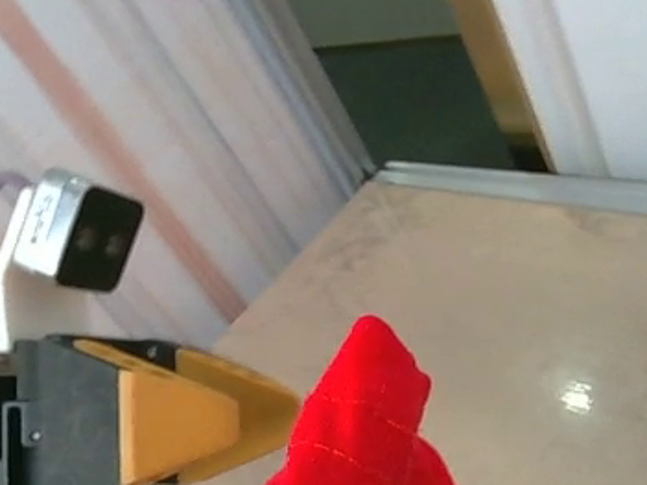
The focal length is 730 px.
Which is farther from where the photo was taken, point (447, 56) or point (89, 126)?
point (447, 56)

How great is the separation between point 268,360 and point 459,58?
240.1 cm

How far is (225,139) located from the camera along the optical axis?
0.883 m

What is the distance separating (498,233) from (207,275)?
1.165 feet

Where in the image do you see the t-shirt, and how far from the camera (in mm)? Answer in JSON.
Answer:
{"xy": [382, 428], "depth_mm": 90}

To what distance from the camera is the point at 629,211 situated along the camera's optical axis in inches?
26.72

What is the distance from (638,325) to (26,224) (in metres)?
0.472

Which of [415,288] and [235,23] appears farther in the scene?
[235,23]

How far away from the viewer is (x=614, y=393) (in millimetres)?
538

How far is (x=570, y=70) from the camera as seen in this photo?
2.491 feet

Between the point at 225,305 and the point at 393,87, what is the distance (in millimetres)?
2274

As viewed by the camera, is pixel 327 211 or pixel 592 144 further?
pixel 327 211

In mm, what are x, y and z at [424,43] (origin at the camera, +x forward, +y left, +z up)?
(3205, -419, 832)

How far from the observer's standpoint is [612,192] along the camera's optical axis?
0.710 metres

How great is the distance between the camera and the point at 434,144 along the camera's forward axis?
2547 mm

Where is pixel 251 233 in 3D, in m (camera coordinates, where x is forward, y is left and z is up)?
(0.926, 0.093, 0.011)

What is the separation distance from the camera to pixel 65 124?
29.99 inches

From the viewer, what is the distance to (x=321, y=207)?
98.4 cm
